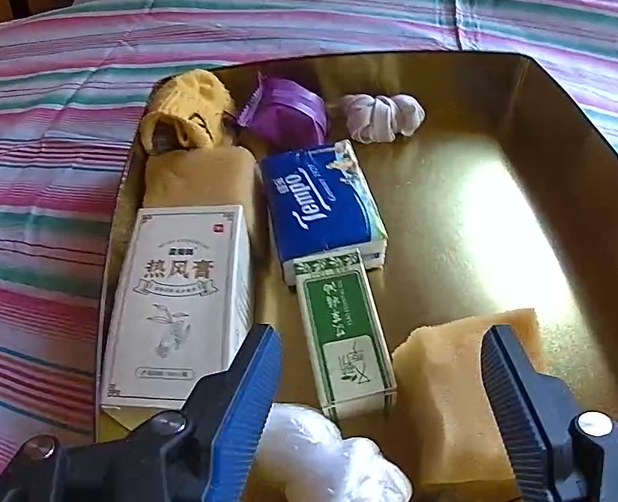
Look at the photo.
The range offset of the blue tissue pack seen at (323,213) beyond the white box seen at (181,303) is five centimetres.
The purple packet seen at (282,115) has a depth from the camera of twenty-seven centimetres.
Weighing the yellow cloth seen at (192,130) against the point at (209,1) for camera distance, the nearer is the yellow cloth seen at (192,130).
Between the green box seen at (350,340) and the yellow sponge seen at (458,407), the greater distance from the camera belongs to the green box.
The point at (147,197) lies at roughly twenty-four centimetres from the camera.
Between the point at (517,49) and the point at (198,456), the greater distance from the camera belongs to the point at (517,49).
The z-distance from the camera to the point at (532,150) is thirty centimetres.
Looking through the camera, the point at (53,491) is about six centimetres away.
